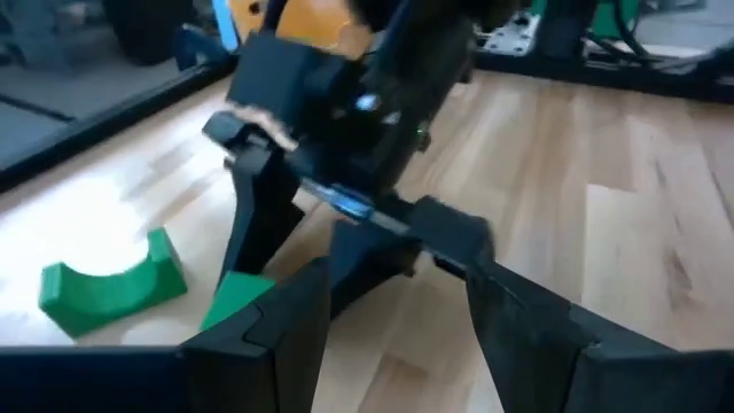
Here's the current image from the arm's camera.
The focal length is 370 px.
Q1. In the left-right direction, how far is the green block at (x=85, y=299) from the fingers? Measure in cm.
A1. 15.6 cm to the left

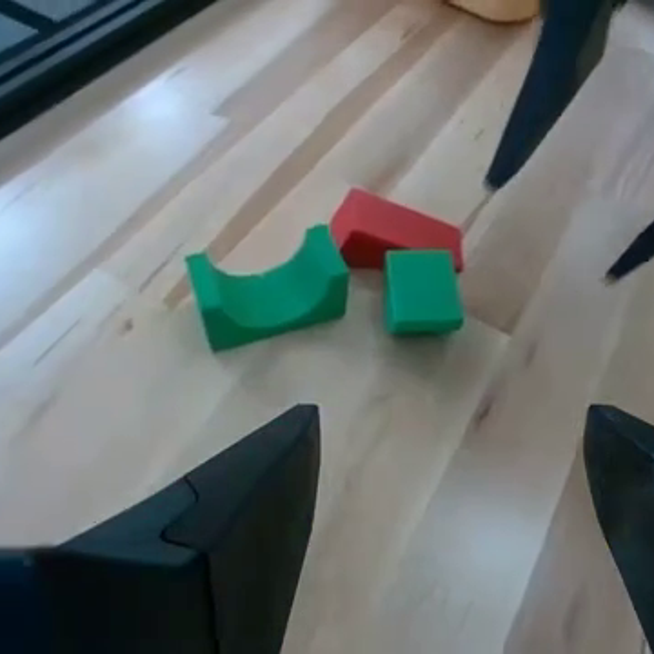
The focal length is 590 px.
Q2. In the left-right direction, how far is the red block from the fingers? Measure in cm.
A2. 2.5 cm to the left

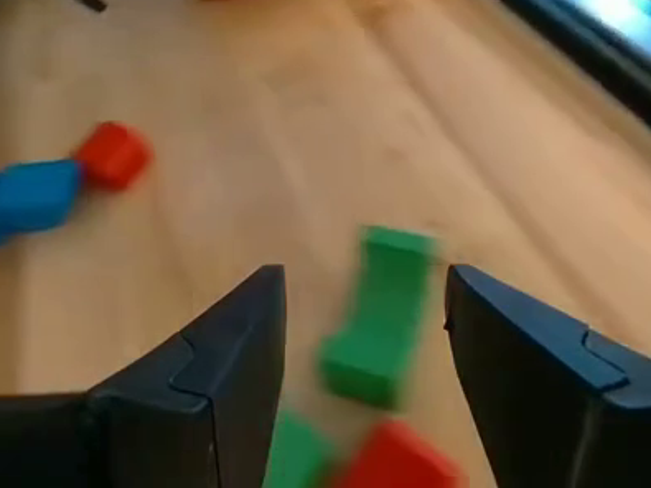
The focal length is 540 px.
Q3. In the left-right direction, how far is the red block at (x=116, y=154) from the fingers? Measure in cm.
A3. 11.8 cm to the left

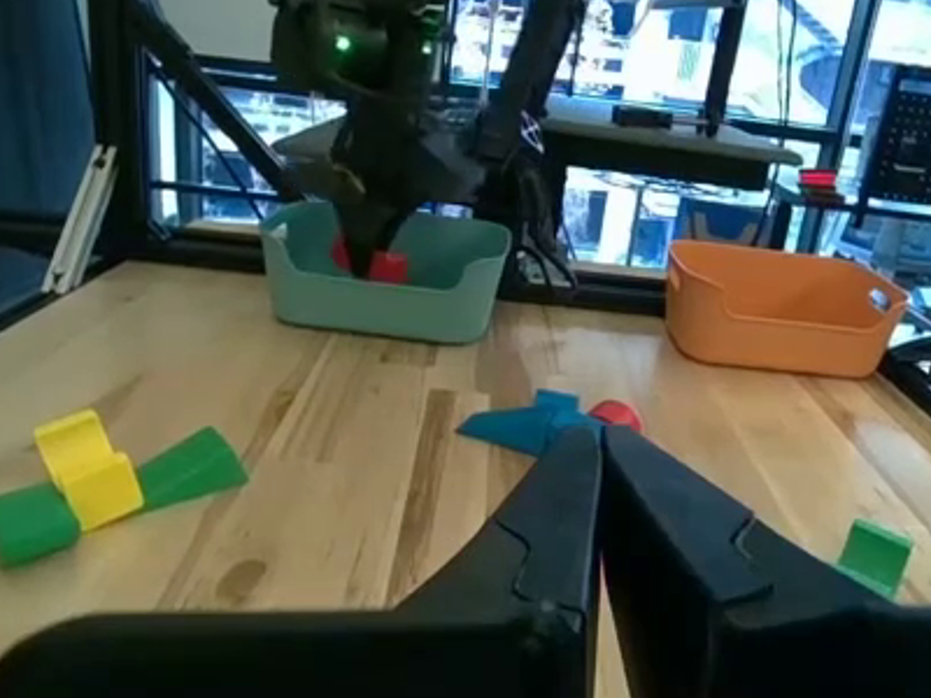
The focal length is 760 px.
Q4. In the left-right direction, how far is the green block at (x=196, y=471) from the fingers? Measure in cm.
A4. 18.5 cm to the left

